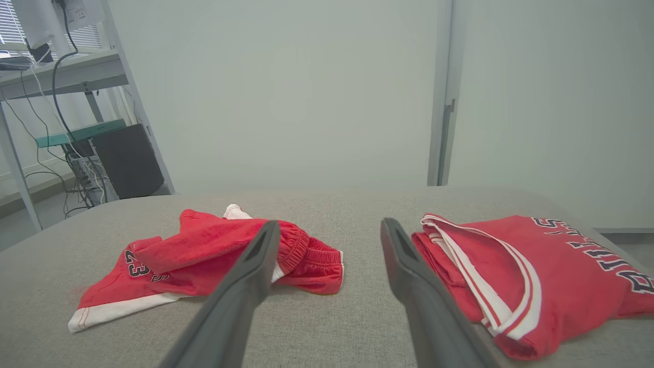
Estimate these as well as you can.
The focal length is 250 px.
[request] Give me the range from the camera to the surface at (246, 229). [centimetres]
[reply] Around 26.6 centimetres
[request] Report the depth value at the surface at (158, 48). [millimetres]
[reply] Around 764 millimetres
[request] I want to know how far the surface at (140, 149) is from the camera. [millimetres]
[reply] Around 1736 millimetres
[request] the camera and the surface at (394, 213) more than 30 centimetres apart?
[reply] Yes
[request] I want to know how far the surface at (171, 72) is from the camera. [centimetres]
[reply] Around 79.3 centimetres
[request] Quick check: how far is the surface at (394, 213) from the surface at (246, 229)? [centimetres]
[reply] Around 24.3 centimetres
